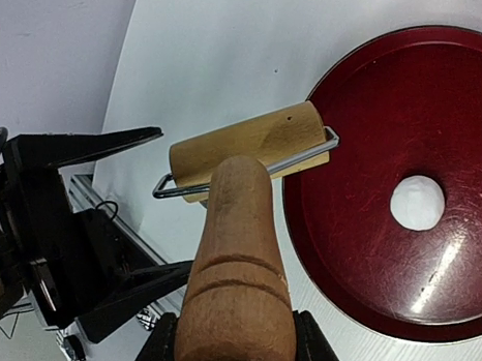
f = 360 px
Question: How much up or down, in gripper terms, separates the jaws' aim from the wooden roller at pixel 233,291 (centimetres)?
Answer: 2.1 up

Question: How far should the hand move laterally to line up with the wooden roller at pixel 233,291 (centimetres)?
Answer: 0.4 left

